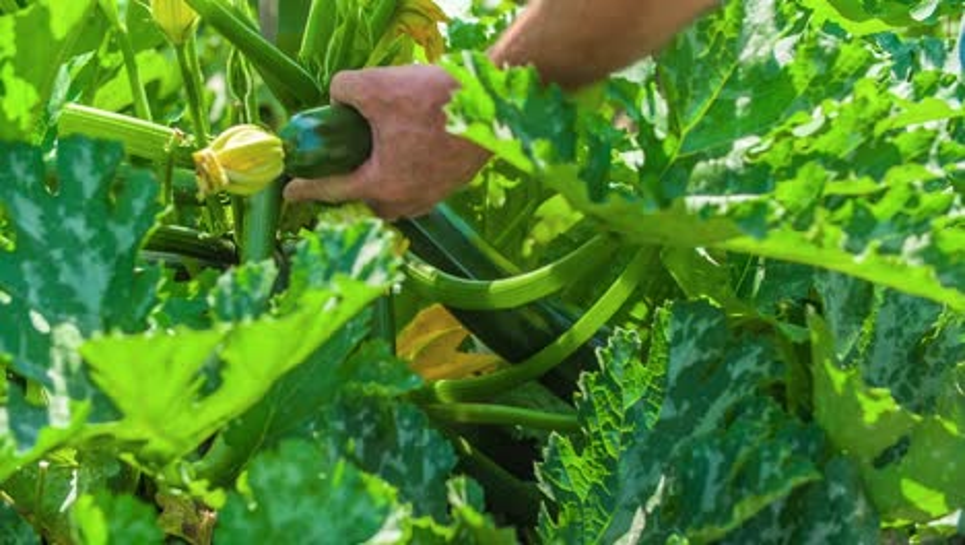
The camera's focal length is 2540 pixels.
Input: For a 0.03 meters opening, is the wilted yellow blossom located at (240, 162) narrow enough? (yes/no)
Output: No
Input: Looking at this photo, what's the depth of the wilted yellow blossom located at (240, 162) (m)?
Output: 1.61
